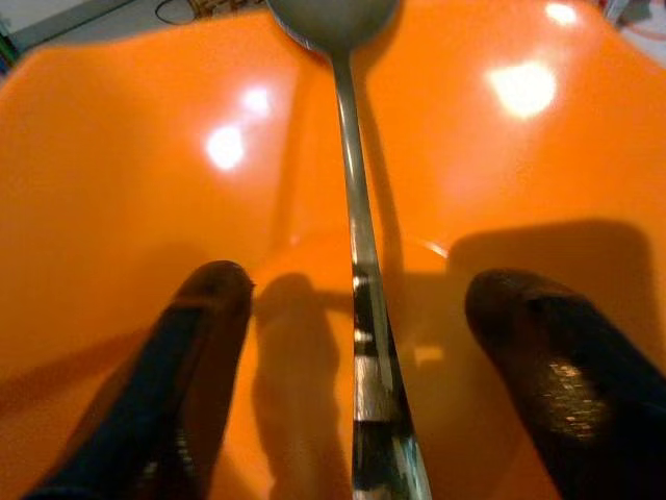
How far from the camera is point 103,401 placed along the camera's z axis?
0.201 ft

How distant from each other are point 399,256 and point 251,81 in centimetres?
7.9

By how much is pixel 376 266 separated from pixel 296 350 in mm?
38

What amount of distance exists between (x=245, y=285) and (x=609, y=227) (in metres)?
0.099

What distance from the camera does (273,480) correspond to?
10.5cm

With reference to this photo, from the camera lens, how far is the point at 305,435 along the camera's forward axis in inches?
4.27

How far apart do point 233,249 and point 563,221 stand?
10.3 centimetres

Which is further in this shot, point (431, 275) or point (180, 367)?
point (431, 275)

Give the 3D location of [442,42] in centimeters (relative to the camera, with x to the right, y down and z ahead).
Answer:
(3.6, -6.8, 14.2)

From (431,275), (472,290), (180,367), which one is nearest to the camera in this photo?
(180,367)

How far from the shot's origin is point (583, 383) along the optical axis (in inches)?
2.59

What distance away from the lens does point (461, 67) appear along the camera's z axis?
0.472ft

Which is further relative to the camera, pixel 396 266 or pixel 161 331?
pixel 396 266

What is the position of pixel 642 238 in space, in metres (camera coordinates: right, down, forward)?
(0.080, -0.002, 0.109)

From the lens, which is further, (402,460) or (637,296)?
(637,296)

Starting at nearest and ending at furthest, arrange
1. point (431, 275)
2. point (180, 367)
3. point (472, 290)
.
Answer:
point (180, 367) → point (472, 290) → point (431, 275)

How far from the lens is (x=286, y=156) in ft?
0.484

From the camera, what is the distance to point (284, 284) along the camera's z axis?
0.449 ft

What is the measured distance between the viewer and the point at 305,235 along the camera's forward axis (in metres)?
0.146

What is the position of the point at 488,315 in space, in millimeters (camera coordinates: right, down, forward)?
(28, 13, 77)

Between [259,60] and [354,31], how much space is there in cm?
3.3

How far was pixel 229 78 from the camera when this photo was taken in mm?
147

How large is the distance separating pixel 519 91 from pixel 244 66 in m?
0.093
